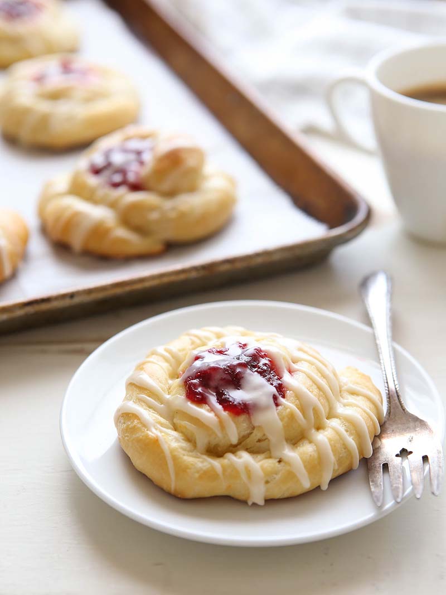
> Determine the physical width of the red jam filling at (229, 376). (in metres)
Just about 0.03 m.
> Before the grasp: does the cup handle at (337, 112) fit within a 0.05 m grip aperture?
yes
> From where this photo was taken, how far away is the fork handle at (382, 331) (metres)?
Approximately 0.49 m.
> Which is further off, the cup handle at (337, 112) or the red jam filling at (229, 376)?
The cup handle is deeper.
